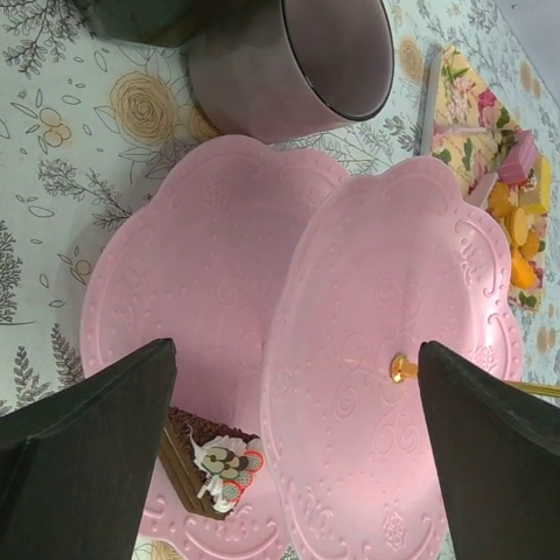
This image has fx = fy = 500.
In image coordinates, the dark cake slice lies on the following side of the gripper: left.
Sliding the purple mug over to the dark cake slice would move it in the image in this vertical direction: down.
